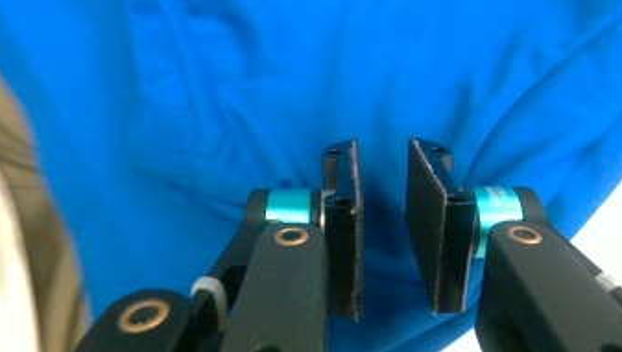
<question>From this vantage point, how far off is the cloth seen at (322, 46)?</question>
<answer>0.164 m</answer>
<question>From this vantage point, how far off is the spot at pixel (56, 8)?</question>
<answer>0.171 m</answer>
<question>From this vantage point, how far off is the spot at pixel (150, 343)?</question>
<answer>0.052 m</answer>
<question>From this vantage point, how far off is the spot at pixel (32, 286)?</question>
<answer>0.223 m</answer>
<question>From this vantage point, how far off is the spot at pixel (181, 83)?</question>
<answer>0.162 m</answer>
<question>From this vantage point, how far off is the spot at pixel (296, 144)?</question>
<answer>0.157 m</answer>
